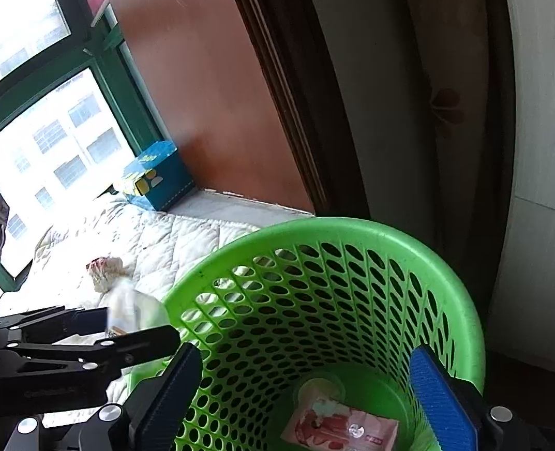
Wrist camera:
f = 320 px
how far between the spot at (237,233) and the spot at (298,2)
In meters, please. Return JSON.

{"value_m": 0.295}

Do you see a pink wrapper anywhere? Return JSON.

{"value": true}

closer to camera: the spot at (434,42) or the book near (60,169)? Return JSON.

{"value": null}

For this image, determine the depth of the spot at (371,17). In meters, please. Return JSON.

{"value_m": 0.384}

